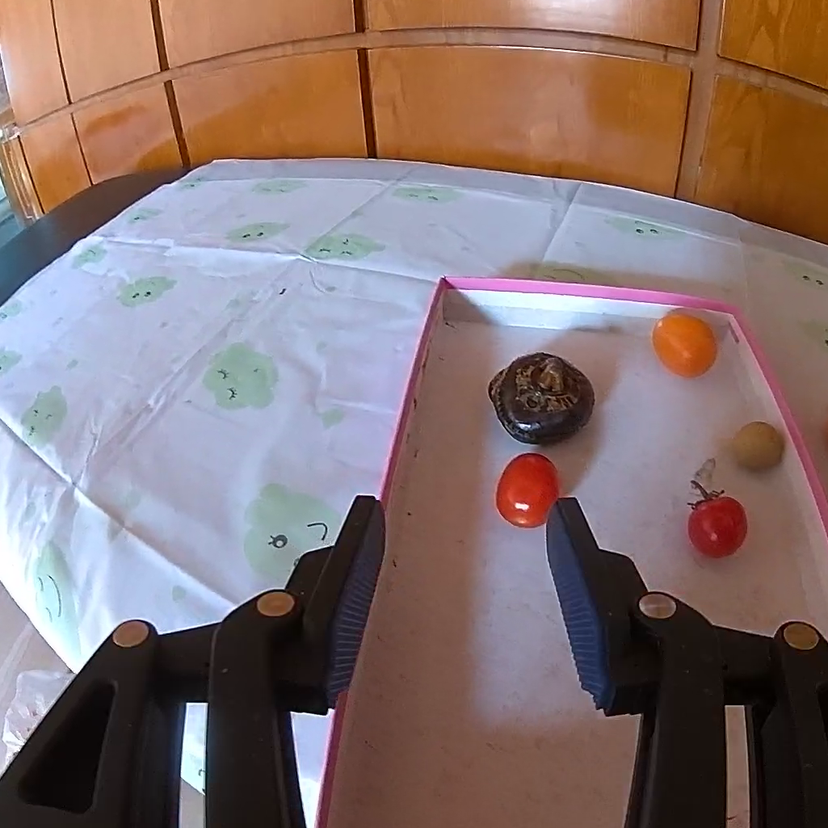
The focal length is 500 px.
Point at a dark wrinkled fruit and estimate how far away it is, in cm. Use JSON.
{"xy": [540, 396], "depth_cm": 22.1}
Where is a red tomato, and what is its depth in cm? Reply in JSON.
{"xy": [527, 491], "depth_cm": 18.6}
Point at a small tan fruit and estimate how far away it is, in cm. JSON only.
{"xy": [756, 447], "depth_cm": 20.6}
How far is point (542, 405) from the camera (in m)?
0.218
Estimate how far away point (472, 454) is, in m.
0.226
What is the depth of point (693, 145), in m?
0.441
